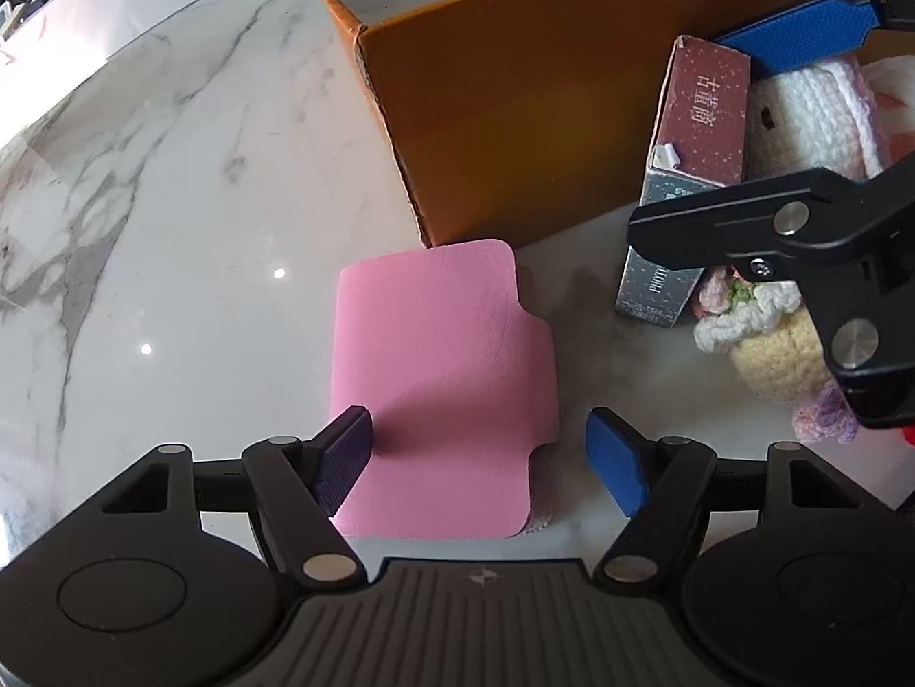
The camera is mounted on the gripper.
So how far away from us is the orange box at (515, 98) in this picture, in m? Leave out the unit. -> 0.14
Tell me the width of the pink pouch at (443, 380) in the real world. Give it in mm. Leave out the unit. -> 76
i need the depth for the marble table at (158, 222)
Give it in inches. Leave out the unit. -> 10
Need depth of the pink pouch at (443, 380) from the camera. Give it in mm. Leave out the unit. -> 158
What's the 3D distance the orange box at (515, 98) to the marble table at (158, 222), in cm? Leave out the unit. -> 22
